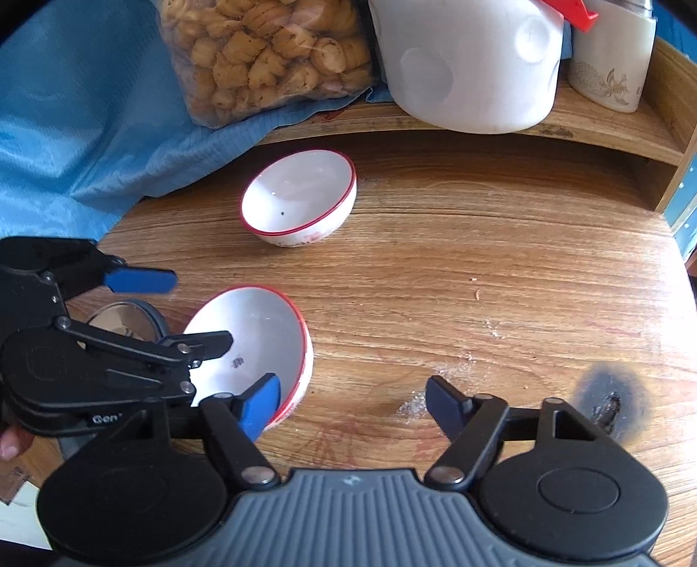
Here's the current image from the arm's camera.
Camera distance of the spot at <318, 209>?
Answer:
9.5 inches.
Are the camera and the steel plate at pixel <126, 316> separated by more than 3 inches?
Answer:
Yes.
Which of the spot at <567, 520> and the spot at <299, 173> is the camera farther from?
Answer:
The spot at <299, 173>.
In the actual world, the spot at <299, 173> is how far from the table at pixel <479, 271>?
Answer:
6.2 inches.
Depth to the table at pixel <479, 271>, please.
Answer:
7.8 inches.
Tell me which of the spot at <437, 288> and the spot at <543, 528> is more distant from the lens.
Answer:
The spot at <437, 288>.
